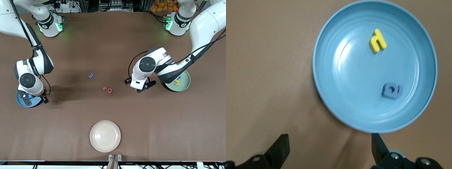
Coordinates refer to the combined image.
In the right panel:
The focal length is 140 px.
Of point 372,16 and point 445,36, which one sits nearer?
point 372,16

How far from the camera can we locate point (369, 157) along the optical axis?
21.8 cm

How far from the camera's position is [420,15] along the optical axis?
253mm

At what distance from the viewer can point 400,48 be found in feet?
0.768

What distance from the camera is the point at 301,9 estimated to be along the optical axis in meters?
0.211

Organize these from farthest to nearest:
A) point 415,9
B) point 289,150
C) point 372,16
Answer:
1. point 415,9
2. point 372,16
3. point 289,150

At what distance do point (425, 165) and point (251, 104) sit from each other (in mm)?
203

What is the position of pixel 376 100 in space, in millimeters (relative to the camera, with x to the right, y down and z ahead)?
(59, 26, 221)

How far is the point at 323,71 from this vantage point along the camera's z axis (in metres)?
0.200

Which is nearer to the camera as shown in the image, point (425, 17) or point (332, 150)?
point (332, 150)

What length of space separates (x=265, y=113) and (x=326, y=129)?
8.8 cm

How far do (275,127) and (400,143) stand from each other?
19.8cm

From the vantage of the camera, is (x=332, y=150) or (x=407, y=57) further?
(x=407, y=57)

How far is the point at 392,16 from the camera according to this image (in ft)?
0.737

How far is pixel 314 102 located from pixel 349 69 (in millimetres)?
73

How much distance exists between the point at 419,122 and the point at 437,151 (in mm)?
62

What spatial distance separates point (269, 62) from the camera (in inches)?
7.78

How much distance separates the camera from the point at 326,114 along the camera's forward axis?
0.209 metres

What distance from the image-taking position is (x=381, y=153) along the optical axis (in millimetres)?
114

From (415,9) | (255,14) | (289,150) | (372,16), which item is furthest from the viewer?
(415,9)

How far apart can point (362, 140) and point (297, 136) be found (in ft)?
0.320

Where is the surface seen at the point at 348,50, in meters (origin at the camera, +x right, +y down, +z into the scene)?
(0.014, -0.053, 0.218)

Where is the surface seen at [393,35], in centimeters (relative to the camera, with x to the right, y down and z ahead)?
(9.1, -8.3, 23.3)
